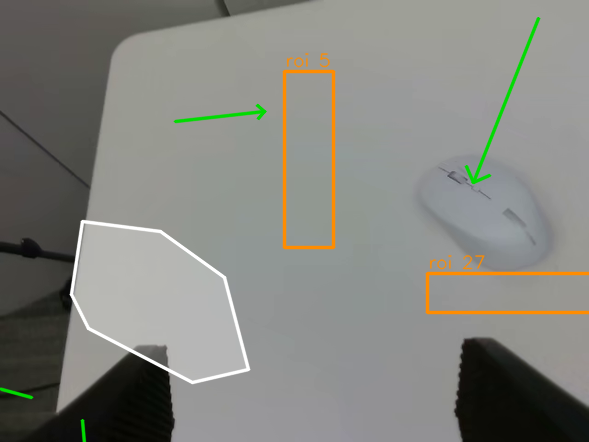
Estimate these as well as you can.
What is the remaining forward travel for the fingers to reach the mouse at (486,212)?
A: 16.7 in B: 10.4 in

B

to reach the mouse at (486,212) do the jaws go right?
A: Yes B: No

A

